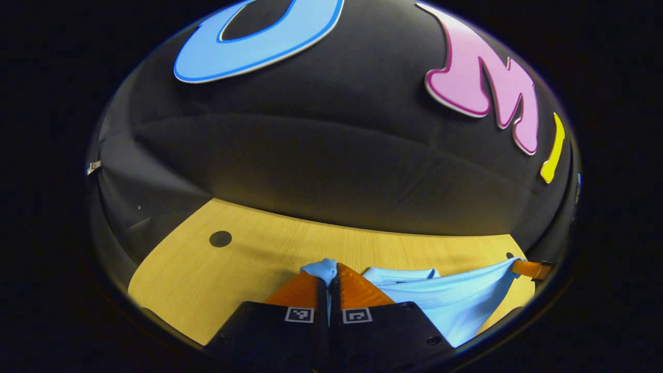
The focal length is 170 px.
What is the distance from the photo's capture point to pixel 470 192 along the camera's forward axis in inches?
9.03

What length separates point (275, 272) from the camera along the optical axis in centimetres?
24.5

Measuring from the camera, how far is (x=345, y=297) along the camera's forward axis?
0.273 feet

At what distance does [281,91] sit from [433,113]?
0.195 m

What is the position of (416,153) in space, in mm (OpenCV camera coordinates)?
(121, -57, 203)

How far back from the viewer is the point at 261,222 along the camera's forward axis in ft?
1.171

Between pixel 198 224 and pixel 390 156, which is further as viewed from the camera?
pixel 198 224

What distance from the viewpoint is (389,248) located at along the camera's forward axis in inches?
12.66

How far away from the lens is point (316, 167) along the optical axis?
0.244 m

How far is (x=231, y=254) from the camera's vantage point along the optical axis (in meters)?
0.258

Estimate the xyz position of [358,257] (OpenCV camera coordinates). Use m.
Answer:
(0.058, 0.152, 0.298)

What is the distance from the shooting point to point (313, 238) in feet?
1.094

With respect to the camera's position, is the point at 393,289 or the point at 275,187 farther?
the point at 275,187

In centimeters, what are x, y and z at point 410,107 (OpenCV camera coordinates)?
(9.9, -11.4, 16.3)

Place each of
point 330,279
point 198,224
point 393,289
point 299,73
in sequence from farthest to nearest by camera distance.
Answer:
1. point 198,224
2. point 393,289
3. point 299,73
4. point 330,279

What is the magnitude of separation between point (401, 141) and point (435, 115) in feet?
0.214

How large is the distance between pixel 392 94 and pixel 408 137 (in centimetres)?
6.6

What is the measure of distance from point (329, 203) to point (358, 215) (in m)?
0.064

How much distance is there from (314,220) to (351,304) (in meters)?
0.293

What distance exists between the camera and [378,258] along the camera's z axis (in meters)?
0.297

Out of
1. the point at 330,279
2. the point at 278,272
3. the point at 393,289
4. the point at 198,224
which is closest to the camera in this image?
the point at 330,279

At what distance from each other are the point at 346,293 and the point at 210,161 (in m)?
0.328

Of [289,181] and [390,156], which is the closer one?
[390,156]
